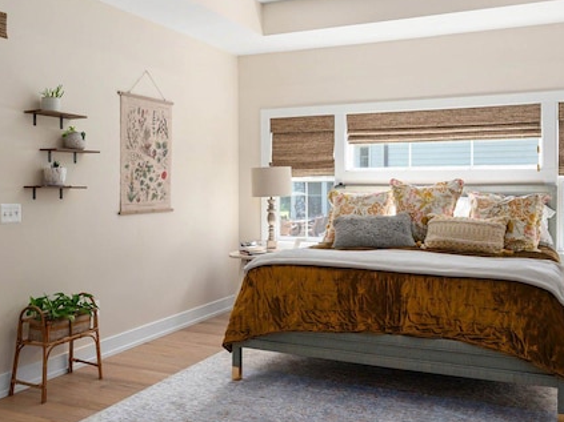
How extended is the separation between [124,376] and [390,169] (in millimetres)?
2998

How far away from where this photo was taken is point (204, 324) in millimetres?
5348

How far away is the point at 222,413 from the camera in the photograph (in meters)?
3.23

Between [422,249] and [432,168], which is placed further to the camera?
[432,168]

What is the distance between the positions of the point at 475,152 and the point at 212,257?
2582 mm

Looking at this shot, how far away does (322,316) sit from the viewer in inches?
140

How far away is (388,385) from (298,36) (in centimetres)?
314

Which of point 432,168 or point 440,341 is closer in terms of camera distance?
point 440,341

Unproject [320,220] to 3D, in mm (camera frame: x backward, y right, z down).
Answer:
(-5894, 378, 89)

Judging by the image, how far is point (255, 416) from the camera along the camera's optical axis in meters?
3.20

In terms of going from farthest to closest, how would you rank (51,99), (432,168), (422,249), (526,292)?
(432,168) > (422,249) > (51,99) > (526,292)

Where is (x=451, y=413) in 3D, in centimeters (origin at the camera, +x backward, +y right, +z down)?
(-323, 90, 107)

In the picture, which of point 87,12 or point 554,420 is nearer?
point 554,420

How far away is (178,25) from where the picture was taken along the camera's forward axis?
16.1 feet

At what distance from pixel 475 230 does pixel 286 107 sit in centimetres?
248

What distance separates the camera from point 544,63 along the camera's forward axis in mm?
4951

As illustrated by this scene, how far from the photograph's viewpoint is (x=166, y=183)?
4.98m

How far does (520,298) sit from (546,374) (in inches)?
15.2

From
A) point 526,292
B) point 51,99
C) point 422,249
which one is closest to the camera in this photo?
point 526,292

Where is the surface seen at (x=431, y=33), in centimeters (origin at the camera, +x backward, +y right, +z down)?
(-522, 131, -155)

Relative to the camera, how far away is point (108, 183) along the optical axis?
437 centimetres

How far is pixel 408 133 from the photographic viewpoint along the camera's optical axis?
5462mm

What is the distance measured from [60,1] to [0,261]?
5.70 ft
